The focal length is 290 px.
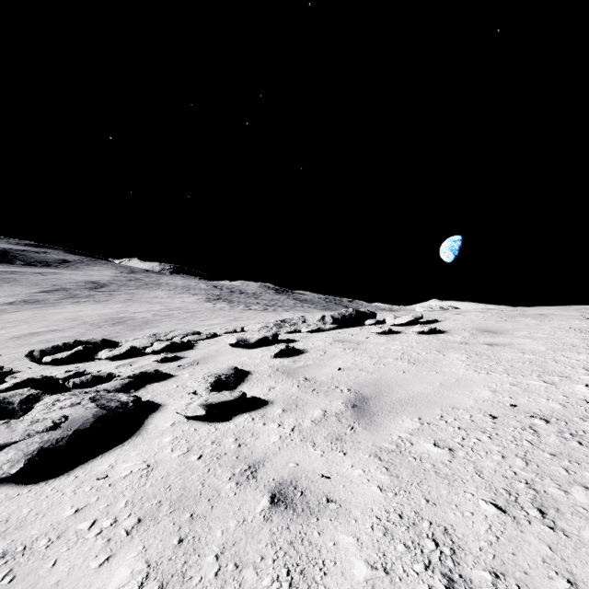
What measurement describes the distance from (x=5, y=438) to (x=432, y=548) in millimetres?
3419

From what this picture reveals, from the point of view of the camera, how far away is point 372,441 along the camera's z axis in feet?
7.54

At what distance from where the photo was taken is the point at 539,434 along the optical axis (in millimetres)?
2084

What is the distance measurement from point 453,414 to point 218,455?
2008 mm

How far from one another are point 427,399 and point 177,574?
2.42 meters

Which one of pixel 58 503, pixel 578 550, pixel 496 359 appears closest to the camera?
pixel 578 550

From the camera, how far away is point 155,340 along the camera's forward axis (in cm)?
877

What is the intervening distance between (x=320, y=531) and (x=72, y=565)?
128cm

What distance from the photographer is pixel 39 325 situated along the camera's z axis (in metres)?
18.3

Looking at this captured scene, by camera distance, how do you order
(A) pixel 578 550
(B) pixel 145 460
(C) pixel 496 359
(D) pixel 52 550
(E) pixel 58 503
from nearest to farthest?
(A) pixel 578 550
(D) pixel 52 550
(E) pixel 58 503
(B) pixel 145 460
(C) pixel 496 359

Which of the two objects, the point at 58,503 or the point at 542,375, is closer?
the point at 58,503

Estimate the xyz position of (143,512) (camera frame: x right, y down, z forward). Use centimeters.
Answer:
(-94, 135, 183)

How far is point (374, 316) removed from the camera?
30.0 ft

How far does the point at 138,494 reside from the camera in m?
2.01

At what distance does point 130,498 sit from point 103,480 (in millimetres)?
422

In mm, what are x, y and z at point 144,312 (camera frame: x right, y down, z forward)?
(-12806, 1537, 25219)

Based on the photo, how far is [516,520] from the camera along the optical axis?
4.69ft

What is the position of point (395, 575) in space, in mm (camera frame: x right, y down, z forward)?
(426, 1190, 1246)

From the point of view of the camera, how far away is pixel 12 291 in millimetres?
34281

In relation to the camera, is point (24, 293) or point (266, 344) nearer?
point (266, 344)

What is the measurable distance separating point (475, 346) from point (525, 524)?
11.9 ft

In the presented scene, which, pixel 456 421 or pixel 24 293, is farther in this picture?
pixel 24 293

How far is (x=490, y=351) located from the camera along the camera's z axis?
13.8 ft
